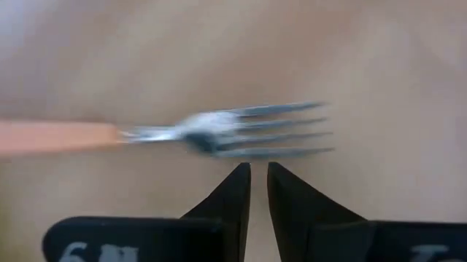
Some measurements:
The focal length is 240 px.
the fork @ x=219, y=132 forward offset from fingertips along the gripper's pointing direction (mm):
19
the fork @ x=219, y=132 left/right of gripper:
left
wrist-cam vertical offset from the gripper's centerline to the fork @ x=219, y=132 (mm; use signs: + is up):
14
